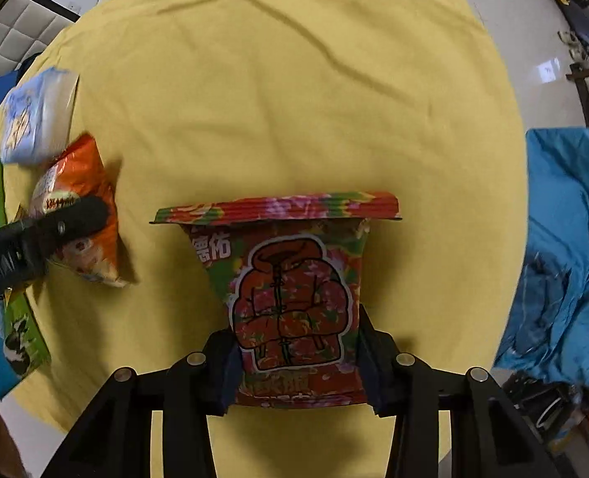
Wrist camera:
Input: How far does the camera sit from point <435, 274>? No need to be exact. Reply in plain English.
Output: Close to 4 inches.
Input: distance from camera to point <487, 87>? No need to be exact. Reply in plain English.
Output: About 4 inches.
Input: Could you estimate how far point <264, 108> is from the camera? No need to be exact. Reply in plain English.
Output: 4 inches.
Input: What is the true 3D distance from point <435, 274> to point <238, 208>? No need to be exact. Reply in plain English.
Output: Around 4 inches.
